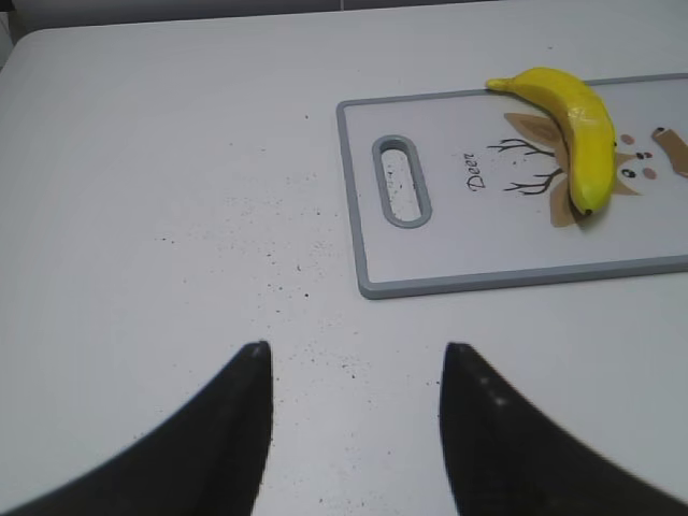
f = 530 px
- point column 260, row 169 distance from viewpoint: 43 cm
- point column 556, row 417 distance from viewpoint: 9 cm
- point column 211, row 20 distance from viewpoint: 57 cm
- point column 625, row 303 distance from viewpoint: 35 cm
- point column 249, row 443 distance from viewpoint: 10 cm
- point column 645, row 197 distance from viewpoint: 40 cm
